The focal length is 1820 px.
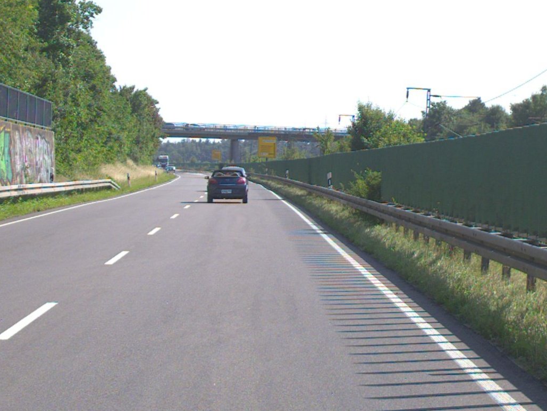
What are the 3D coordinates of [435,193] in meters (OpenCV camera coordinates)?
(2.93, -0.22, 32.93)

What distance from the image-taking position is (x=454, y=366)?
1415cm

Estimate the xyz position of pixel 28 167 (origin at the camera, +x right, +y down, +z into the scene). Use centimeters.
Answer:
(-760, -117, 5649)

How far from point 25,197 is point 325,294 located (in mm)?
32361

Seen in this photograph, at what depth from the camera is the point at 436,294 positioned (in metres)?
21.8

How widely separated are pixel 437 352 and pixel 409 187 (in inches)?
937

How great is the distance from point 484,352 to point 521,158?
704cm

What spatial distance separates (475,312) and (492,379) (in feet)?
18.2

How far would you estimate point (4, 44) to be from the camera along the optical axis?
66931mm

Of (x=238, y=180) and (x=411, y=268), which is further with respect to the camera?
(x=238, y=180)

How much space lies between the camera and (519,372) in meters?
13.8

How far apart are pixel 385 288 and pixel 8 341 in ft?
26.7

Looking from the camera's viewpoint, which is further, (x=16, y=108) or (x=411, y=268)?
(x=16, y=108)

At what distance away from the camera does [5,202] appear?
1979 inches

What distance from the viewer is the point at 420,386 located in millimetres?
12776

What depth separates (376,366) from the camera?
14.1 meters

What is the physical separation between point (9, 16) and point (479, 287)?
1858 inches

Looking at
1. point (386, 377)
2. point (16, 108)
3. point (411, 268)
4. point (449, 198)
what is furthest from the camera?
point (16, 108)

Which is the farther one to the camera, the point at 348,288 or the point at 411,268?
the point at 411,268

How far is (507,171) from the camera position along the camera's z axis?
914 inches

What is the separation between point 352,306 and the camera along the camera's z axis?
19721 millimetres

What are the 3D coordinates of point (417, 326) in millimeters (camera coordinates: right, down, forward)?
(1389, 1154, 17540)

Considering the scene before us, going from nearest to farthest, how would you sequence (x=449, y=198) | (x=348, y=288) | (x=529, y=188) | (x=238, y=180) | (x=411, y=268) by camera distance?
(x=529, y=188) < (x=348, y=288) < (x=411, y=268) < (x=449, y=198) < (x=238, y=180)
